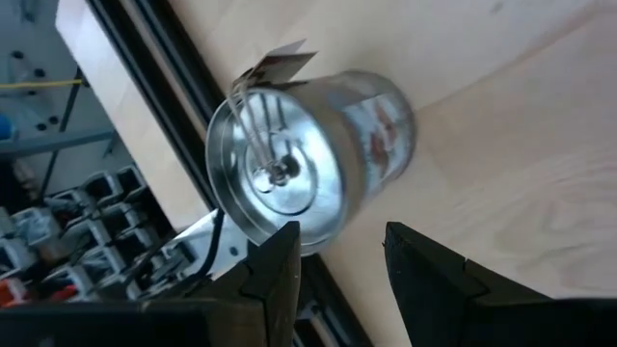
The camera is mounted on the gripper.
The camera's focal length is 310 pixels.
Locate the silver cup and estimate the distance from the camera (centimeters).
(313,148), 12.4cm
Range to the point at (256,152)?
about 14.1cm
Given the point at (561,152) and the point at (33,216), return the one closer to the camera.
the point at (561,152)
